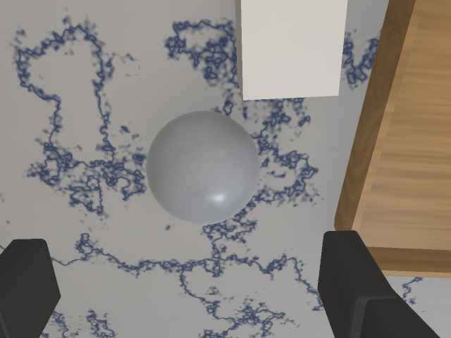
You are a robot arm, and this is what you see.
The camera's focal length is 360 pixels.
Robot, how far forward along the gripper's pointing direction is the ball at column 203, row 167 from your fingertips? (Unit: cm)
5.6
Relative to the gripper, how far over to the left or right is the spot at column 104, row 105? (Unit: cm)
left: 5.2
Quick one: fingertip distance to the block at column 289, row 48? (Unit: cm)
9.5
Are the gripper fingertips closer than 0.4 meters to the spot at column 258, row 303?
Yes
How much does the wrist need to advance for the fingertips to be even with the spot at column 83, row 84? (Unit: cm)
10.9
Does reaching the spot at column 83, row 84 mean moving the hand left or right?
left
